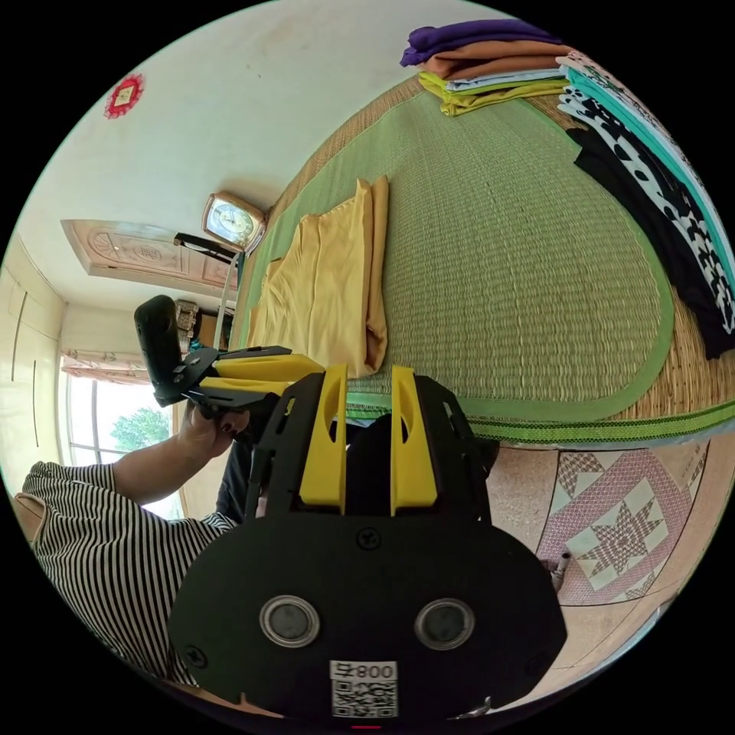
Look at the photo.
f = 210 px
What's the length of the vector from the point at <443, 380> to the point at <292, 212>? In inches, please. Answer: 31.9 inches
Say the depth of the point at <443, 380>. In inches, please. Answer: 7.1 inches
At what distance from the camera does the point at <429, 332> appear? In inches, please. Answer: 7.7 inches
